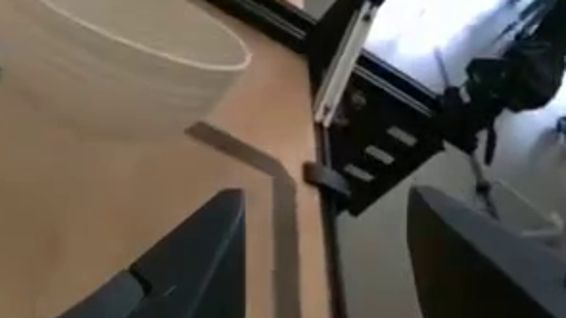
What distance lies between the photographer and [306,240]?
1.799ft

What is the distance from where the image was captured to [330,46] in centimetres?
73.3

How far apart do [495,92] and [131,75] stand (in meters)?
0.631

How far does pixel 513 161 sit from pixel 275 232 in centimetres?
288.7

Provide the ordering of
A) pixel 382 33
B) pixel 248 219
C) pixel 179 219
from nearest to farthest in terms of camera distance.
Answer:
pixel 179 219, pixel 248 219, pixel 382 33

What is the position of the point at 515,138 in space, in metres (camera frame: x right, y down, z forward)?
(1.240, -0.111, 3.358)

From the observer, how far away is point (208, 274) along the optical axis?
7.4cm

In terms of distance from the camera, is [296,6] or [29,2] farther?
[296,6]

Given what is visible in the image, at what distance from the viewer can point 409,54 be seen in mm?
3362

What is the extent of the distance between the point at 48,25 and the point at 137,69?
0.143 ft

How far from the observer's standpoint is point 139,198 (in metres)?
0.461

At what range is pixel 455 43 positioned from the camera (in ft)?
12.710

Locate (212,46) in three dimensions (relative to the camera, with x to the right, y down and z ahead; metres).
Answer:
(-0.044, -0.069, 0.375)

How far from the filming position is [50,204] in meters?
0.411

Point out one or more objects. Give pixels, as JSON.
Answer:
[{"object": "bowl", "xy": [117, 45]}]

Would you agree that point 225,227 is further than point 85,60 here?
No

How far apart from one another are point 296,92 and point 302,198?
15.4 centimetres

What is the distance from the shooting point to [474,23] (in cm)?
431.3
